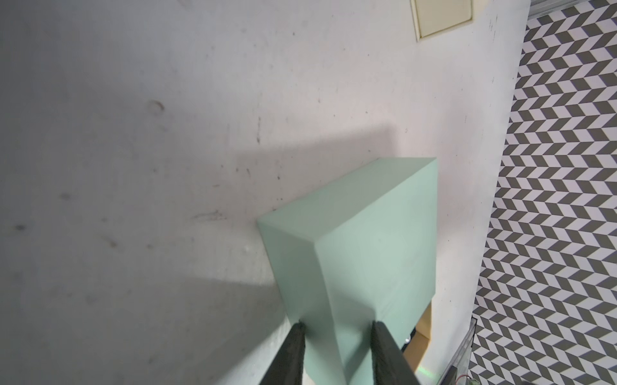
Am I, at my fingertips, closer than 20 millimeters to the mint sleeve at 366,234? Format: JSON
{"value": false}
